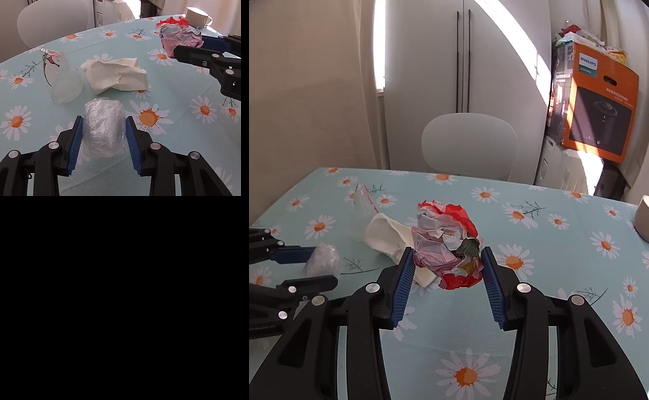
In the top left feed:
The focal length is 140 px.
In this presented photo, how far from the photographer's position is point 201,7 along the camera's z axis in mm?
695

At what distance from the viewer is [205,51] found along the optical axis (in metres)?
0.108

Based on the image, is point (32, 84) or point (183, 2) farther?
point (183, 2)

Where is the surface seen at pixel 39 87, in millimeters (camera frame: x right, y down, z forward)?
(-141, -16, 210)

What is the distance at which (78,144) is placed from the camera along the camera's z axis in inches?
3.65

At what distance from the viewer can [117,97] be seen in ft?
0.686

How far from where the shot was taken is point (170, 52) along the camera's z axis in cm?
14.4

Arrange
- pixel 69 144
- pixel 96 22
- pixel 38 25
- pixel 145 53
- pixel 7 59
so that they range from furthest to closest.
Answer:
1. pixel 96 22
2. pixel 7 59
3. pixel 38 25
4. pixel 145 53
5. pixel 69 144

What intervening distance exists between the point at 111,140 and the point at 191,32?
0.140 m

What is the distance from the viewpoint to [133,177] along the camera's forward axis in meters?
0.138

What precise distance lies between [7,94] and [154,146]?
26.1cm

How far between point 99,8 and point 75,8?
45.0cm

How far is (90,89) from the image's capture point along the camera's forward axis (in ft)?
0.706

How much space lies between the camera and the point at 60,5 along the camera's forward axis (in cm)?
54.6

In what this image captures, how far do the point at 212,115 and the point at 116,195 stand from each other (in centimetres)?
18.7

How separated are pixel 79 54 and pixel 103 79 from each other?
130 millimetres

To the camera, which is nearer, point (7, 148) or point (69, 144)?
point (69, 144)

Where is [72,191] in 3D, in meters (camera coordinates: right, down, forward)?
(-0.049, 0.106, 0.120)

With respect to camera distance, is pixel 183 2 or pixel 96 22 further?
pixel 96 22

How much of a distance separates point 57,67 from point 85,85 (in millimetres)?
65

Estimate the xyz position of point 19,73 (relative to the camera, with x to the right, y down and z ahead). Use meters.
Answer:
(-0.213, -0.050, 0.231)

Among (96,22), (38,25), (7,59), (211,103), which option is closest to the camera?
(211,103)

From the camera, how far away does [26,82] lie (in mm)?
215
